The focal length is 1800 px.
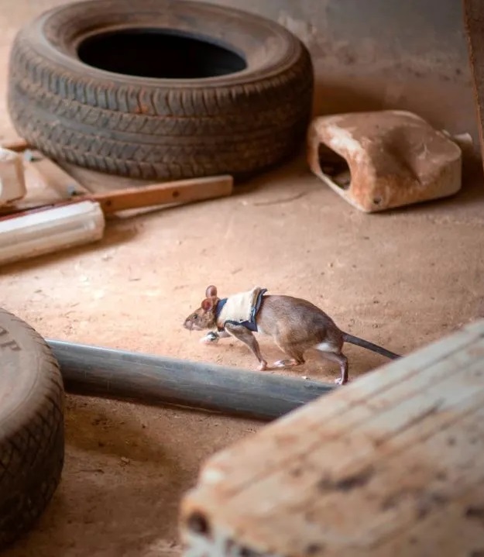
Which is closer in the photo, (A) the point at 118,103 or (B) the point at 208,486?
(B) the point at 208,486

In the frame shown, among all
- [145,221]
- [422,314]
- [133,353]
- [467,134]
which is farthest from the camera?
[467,134]

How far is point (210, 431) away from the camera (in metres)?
5.03

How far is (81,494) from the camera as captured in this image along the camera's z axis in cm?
450

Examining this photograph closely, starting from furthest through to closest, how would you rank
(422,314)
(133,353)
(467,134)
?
1. (467,134)
2. (422,314)
3. (133,353)

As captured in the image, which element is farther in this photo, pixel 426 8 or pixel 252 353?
pixel 426 8

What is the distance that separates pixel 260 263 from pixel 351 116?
4.81 ft

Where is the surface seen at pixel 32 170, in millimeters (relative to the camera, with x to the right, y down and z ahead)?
(-889, -461, 7660)

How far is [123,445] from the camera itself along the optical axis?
16.0 feet

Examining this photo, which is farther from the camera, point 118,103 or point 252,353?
point 118,103

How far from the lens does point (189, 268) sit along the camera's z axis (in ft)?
21.9

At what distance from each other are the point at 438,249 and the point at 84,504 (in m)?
2.96

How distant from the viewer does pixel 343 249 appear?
276 inches

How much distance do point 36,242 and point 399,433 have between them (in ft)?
13.3

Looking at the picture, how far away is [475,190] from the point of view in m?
8.05

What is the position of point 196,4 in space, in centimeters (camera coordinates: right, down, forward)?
(-23, -135, 889)

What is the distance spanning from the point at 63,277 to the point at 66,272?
3.0 inches

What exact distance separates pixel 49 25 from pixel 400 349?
10.4 ft

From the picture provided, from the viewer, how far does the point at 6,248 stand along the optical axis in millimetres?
6527

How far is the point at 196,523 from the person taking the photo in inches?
96.3

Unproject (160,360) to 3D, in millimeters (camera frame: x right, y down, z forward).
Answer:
(-228, 230, 5043)

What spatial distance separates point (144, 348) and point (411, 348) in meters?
0.86

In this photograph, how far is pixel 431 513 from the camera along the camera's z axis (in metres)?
2.46
